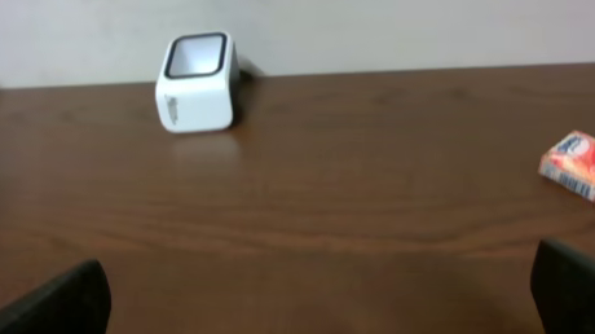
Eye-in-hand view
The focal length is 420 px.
the orange packet offset from the jaw tips along pointing direction (millimeters) = 233
lateral move to align with the orange packet (millimeters) = 216 to the right
